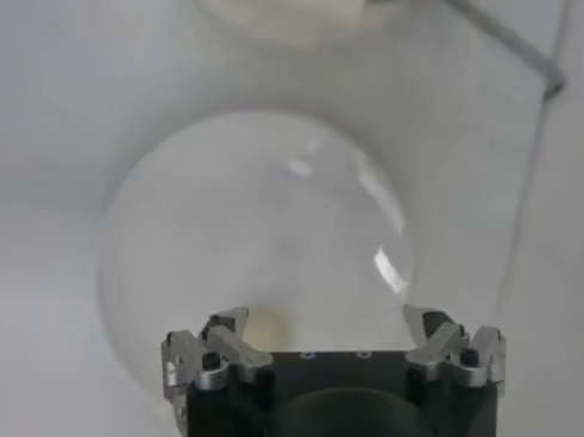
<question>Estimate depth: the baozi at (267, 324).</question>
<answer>roughly 41 cm</answer>
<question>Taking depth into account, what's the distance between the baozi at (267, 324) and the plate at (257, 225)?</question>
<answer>roughly 10 cm</answer>
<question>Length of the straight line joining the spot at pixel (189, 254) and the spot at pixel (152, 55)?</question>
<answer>roughly 19 cm</answer>
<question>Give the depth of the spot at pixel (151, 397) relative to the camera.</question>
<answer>roughly 38 cm</answer>
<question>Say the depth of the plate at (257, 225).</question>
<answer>roughly 40 cm</answer>
